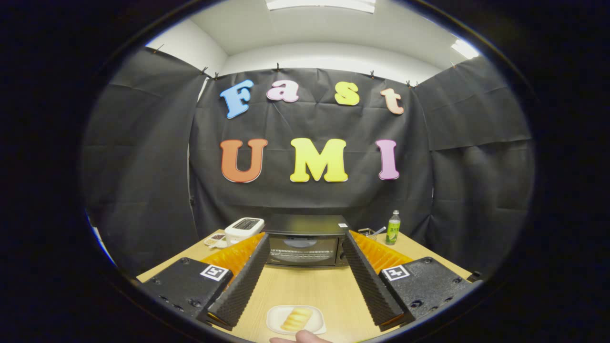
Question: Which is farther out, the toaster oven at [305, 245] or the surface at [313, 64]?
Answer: the surface at [313, 64]

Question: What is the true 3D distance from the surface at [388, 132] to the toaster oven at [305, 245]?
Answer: 98.2cm

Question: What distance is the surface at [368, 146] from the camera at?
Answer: 95.3cm

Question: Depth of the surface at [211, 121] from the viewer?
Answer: 89.3cm

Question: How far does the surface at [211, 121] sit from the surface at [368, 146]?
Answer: 111.3cm

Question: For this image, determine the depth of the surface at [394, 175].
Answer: 90.5cm

